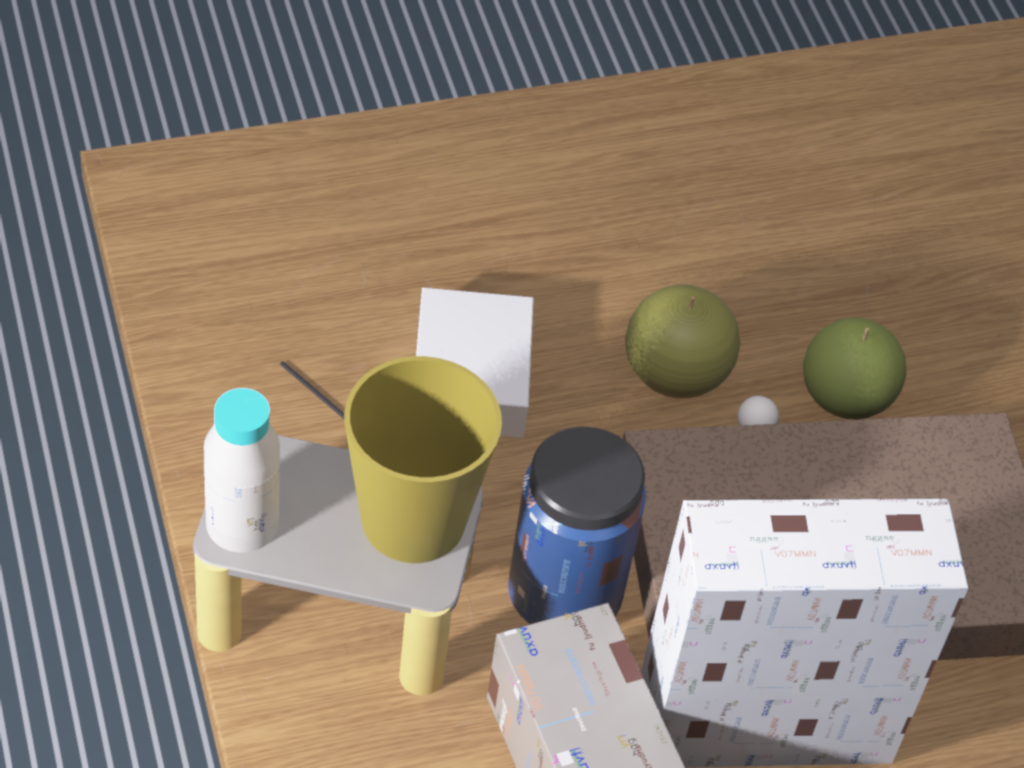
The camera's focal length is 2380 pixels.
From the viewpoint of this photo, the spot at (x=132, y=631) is 2.32 metres away.
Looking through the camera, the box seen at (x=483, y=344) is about 1.56 metres away.
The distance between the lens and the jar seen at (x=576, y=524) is 1.37 metres.
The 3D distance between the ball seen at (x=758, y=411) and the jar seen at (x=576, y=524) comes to 0.23 metres.
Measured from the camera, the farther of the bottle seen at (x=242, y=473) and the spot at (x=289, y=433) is the spot at (x=289, y=433).
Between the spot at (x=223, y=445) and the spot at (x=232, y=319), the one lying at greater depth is the spot at (x=232, y=319).
